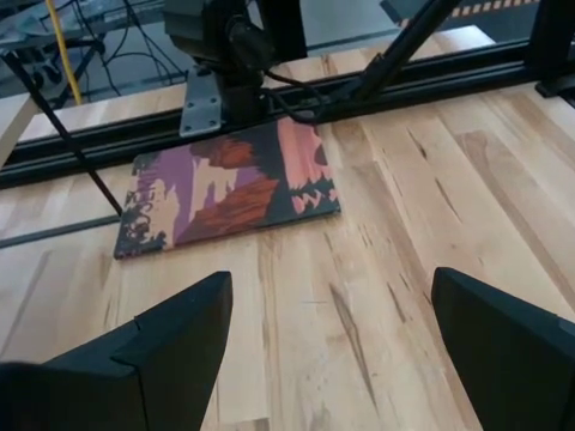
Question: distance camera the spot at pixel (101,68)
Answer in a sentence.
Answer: The spot at pixel (101,68) is at a depth of 2753 millimetres.

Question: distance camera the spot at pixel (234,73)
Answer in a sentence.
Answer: The spot at pixel (234,73) is at a depth of 427 millimetres.

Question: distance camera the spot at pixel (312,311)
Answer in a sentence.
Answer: The spot at pixel (312,311) is at a depth of 299 millimetres.

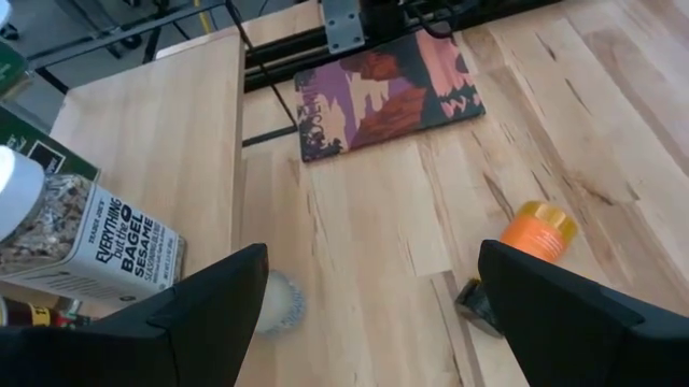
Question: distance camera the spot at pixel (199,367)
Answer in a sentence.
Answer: The spot at pixel (199,367) is at a depth of 68 millimetres.

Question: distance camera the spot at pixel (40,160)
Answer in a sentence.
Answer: The spot at pixel (40,160) is at a depth of 240 millimetres.

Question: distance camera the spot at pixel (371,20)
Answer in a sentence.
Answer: The spot at pixel (371,20) is at a depth of 462 millimetres.

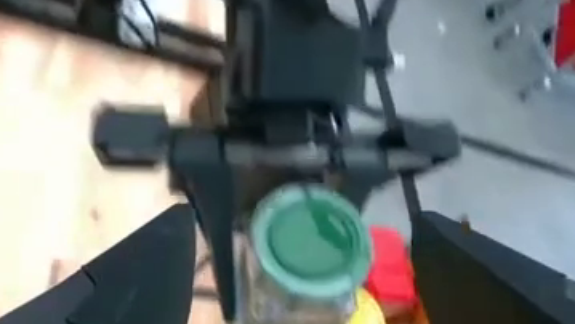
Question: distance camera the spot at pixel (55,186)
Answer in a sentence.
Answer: The spot at pixel (55,186) is at a depth of 569 millimetres.

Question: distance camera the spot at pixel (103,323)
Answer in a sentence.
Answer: The spot at pixel (103,323) is at a depth of 60 millimetres.

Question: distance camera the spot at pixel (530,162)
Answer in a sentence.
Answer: The spot at pixel (530,162) is at a depth of 2616 millimetres.

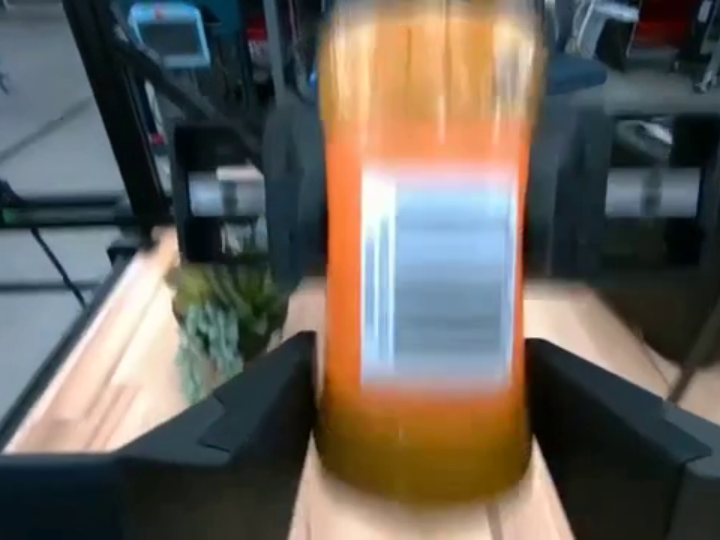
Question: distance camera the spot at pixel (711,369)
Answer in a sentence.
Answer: The spot at pixel (711,369) is at a depth of 413 millimetres.

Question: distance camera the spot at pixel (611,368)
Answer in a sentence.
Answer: The spot at pixel (611,368) is at a depth of 420 millimetres.

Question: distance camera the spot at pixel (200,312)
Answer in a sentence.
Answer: The spot at pixel (200,312) is at a depth of 402 millimetres.

